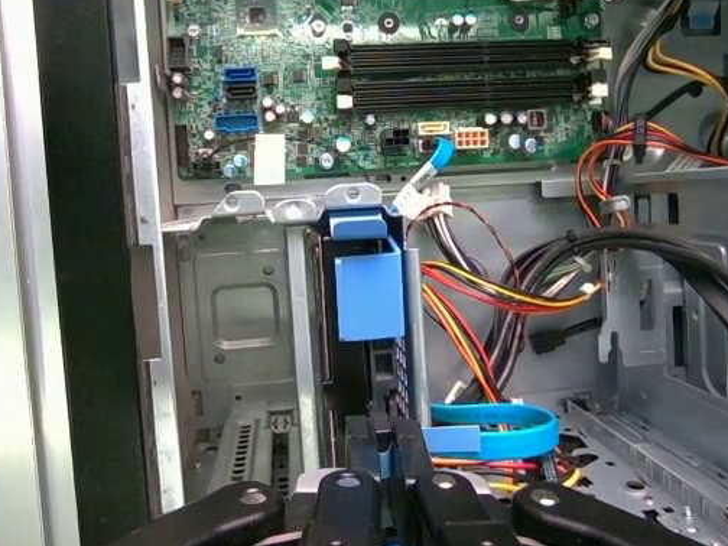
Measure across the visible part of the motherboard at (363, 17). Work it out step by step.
True size ≈ 24.3 cm
Edges: (166, 27), (600, 6)
Size in the image = sqrt((600 - 166)^2 + (27 - 6)^2) = 435 px
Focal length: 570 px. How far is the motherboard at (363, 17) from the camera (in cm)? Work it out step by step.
Depth = focal length * true size / size in the image = 570 * 24.3 / 435 = 31.8 cm
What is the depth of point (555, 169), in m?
0.337
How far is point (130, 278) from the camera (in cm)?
15.2
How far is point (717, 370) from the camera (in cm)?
31.7
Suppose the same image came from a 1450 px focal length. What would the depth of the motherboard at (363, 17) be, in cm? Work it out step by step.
Depth = focal length * true size / size in the image = 1450 * 24.3 / 435 = 81.0 cm
